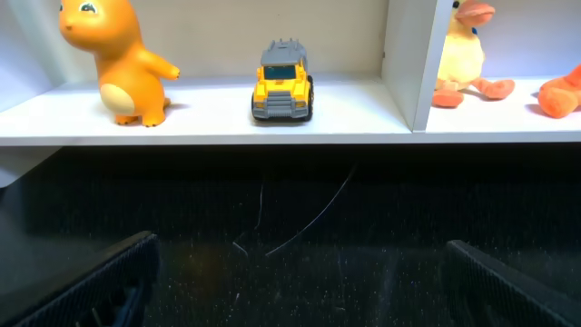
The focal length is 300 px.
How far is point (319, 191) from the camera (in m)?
0.363
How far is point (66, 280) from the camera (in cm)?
6.8
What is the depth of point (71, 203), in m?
0.375
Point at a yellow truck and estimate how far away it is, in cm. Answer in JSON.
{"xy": [283, 95], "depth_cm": 28.9}
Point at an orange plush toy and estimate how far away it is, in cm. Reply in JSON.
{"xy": [559, 94], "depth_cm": 27.8}
